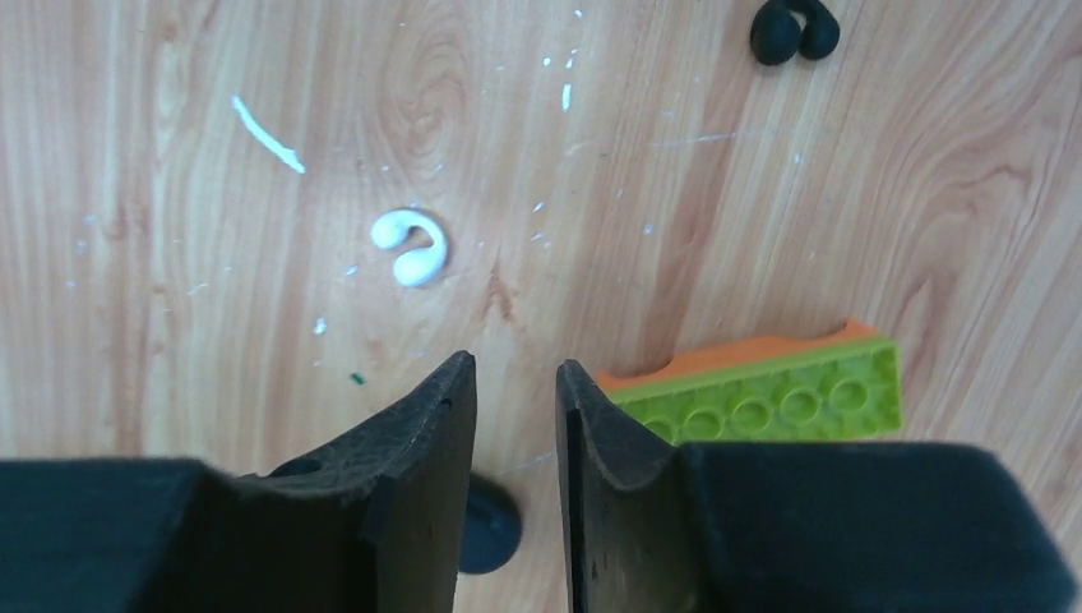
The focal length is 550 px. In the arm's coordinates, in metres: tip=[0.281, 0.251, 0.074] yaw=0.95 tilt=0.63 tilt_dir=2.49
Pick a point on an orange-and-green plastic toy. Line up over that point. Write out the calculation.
Orange-and-green plastic toy: at (768, 388)
Where the gripper would land: (517, 311)
Error right in the image ≈ 0.083 m
Error up in the image ≈ -0.018 m
Image right, in the arm's axes = (cos(yaw), sin(yaw)) = (cos(0.95), sin(0.95)) = (0.582, 0.813)
Image up, in the arm's axes = (-sin(yaw), cos(yaw)) = (-0.813, 0.582)
Move = error right × image right + error up × image up = 0.083 × (0.582, 0.813) + (-0.018) × (-0.813, 0.582) = (0.063, 0.057) m
Target = tip + move = (0.281, 0.251) + (0.063, 0.057) = (0.344, 0.308) m
Distance to move = √(0.063² + 0.057²) = 0.085 m
Lined up already (within 0.02 m)? 0.085 ≥ 0.02, so no
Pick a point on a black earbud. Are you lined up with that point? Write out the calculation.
Black earbud: at (778, 38)
Where the gripper would land: (517, 311)
Error right in the image ≈ 0.084 m
Error up in the image ≈ 0.092 m
Image right, in the arm's axes = (cos(yaw), sin(yaw)) = (cos(0.95), sin(0.95)) = (0.582, 0.813)
Image up, in the arm's axes = (-sin(yaw), cos(yaw)) = (-0.813, 0.582)
Move = error right × image right + error up × image up = 0.084 × (0.582, 0.813) + 0.092 × (-0.813, 0.582) = (-0.026, 0.122) m
Target = tip + move = (0.281, 0.251) + (-0.026, 0.122) = (0.255, 0.373) m
Distance to move = √((-0.026)² + 0.122²) = 0.125 m
Lined up (within 0.02 m)? 0.125 ≥ 0.02, so no
